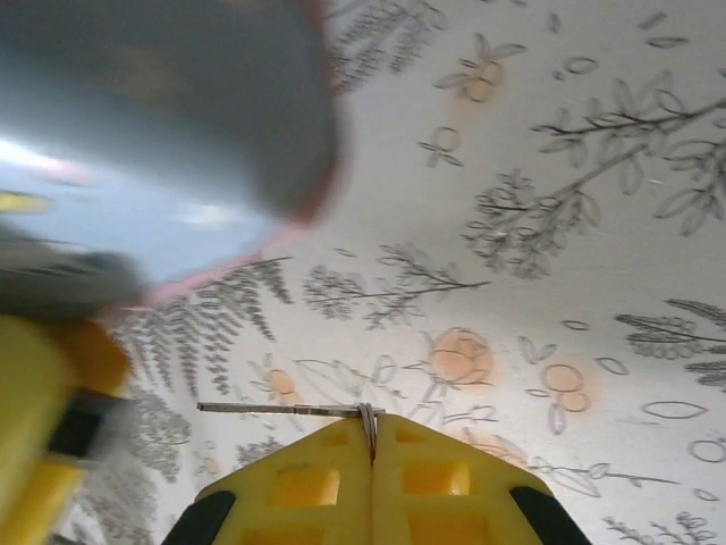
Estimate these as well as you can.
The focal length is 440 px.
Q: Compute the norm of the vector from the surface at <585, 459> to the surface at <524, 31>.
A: 10.1cm
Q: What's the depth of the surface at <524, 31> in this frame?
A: 8.9cm
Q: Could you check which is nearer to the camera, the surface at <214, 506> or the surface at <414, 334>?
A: The surface at <214, 506>
